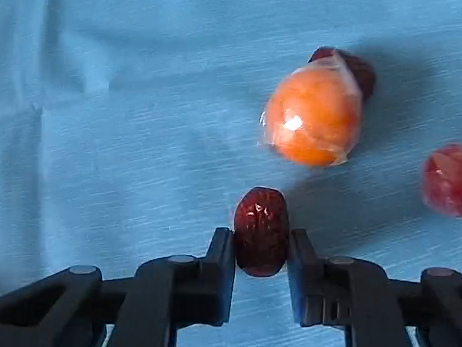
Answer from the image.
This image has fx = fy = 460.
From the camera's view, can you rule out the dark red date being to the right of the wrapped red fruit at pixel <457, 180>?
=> yes
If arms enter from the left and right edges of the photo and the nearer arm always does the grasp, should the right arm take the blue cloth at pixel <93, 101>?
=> no
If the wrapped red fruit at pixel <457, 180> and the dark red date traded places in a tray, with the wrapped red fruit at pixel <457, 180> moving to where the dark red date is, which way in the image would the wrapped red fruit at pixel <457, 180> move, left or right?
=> left
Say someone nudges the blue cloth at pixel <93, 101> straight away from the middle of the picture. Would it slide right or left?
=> left
